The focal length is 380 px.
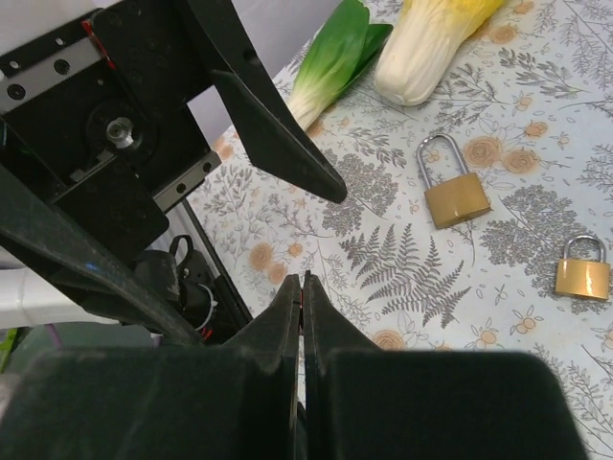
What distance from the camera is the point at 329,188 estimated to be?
0.592 feet

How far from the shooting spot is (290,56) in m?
0.69

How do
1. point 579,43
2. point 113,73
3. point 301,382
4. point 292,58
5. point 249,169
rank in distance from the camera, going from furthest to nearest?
point 292,58 → point 249,169 → point 579,43 → point 113,73 → point 301,382

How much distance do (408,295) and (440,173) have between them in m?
0.14

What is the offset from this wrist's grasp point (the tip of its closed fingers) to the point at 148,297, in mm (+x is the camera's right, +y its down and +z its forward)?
(-58, 5, -8)

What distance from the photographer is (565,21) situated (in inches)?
16.27

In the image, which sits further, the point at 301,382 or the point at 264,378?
the point at 301,382

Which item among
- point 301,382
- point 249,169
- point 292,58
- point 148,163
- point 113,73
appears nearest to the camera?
point 301,382

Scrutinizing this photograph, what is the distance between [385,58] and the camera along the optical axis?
43.9 cm

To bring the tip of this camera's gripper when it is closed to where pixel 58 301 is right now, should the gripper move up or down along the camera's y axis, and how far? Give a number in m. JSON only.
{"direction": "down", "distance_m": 0.049}

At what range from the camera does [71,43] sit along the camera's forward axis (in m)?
0.15

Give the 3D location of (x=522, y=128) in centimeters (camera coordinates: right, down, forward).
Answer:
(22.9, -11.2, 39.7)

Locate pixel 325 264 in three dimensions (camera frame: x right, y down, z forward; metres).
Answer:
(0.022, 0.037, 0.463)

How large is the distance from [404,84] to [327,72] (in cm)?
12.0

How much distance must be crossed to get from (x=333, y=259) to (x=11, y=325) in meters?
0.35

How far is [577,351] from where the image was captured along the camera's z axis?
0.31m

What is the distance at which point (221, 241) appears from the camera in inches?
22.42

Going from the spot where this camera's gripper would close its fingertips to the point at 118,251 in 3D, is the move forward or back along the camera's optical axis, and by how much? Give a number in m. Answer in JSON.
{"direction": "forward", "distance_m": 0.038}

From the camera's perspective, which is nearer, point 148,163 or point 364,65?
point 148,163

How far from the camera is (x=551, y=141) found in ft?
1.24

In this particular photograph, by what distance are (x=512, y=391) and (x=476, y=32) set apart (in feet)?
1.80

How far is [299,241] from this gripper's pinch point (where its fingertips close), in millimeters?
346

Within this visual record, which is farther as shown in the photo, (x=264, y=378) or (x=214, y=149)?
(x=214, y=149)

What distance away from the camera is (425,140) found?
17.54 inches

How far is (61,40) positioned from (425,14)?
38.8 centimetres

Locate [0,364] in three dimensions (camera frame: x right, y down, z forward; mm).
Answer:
(-619, 263, 752)

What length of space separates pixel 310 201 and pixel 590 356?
1.108 feet
